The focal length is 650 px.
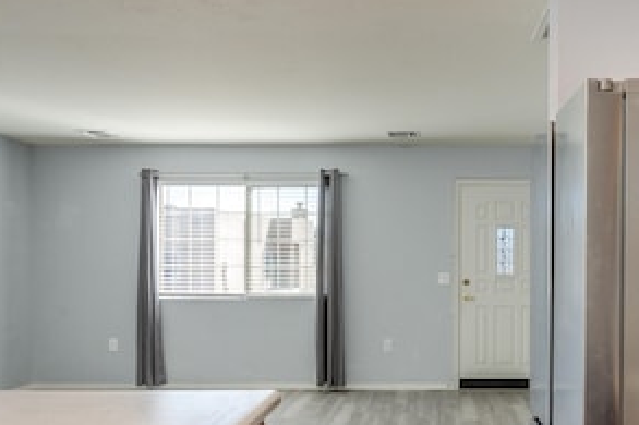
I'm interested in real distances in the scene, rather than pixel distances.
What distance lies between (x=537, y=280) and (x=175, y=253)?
17.0 feet

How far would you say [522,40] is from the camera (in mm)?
3416

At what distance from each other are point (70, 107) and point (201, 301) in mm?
2226

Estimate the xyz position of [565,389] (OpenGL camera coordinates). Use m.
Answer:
(0.71, -0.51, -1.75)

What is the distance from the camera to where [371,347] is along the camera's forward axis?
251 inches

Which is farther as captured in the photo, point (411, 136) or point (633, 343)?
point (411, 136)

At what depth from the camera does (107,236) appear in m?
6.99

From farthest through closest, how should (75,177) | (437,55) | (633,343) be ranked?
(75,177)
(437,55)
(633,343)

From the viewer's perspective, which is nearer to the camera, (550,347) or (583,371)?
(583,371)

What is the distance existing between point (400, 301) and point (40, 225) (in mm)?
3673

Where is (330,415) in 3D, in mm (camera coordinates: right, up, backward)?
(101, -1681, -5305)

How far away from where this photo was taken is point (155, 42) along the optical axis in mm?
3831

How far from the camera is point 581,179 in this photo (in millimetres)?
1646

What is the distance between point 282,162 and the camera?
6.73m

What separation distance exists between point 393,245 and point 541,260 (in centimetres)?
437

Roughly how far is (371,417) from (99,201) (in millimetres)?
3607

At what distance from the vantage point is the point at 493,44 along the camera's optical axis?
351 centimetres

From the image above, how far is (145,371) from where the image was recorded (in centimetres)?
663

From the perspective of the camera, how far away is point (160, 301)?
22.3 ft

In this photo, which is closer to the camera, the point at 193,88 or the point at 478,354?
the point at 193,88

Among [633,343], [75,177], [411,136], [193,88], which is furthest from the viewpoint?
[75,177]

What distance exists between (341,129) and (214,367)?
2706 mm

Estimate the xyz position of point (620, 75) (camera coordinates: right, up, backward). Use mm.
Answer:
(1219, 559, -2533)
